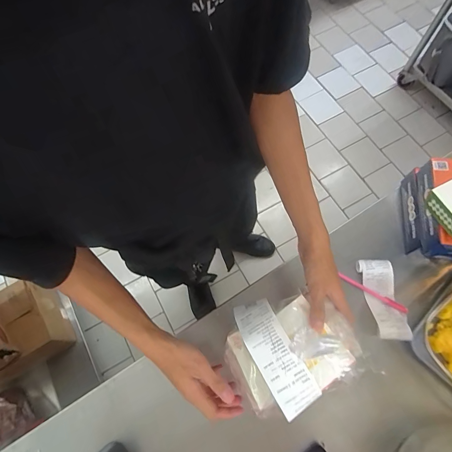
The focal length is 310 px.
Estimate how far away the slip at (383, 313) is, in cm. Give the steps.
Edge pixels: (371, 259), (396, 340)
True size ≈ 15.9 cm
Size in the image = √((396 − 371)² + (340 − 259)²) = 85 px
Distance = focal length × true size ÷ size in the image = 310 × 15.9 ÷ 85 = 58.0 cm
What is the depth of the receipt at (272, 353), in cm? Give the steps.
Edge pixels: (240, 305), (304, 410)
True size ≈ 17.4 cm
Size in the image = √((304 − 240)² + (410 − 305)²) = 123 px
Distance = focal length × true size ÷ size in the image = 310 × 17.4 ÷ 123 = 43.9 cm
